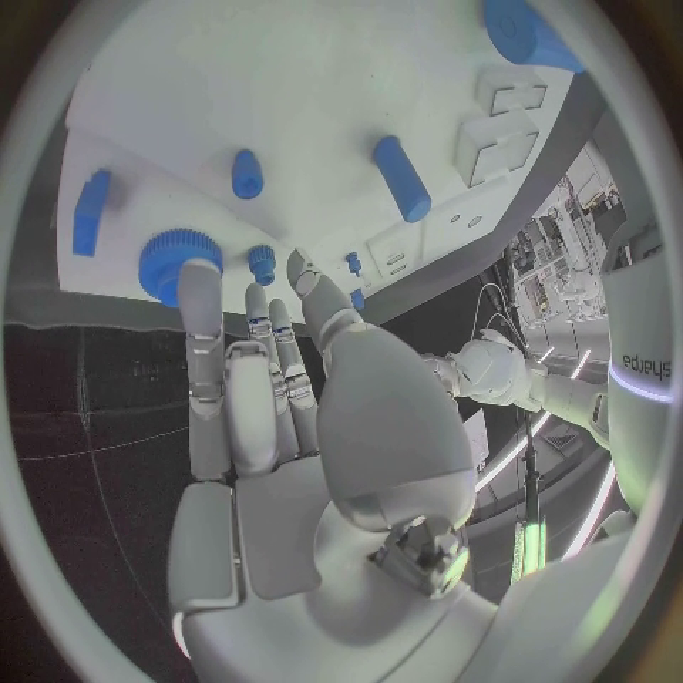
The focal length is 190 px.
### I need the actual distance from the spot at (199, 235) to the blue gear at (181, 259), not the on-screen one. Report lengths in m. Leave out the unit.
0.017

### I need the actual distance from the spot at (231, 168) to the spot at (382, 255), not the on-screen one. Report lengths in m. Leave out the unit.
0.183

### I need the actual distance from the small blue peg at (261, 259) to the spot at (290, 198), not the on-screen one. Report lengths in m. Leave out the unit.
0.052

### I need the actual distance from the spot at (234, 320) to the spot at (305, 224), not the on-screen one. Report lengths in m. Leave out the unit.
0.172

### How far does the blue gear at (181, 259) lie from the point of view of this shot in m? Leave out the unit.
0.092

### Along the viewing direction, how far away is the small blue peg at (261, 259) in m? Leave out the unit.
0.135

### Which sits further from the lens, the spot at (376, 177) or the spot at (382, 255)?
spot at (382, 255)

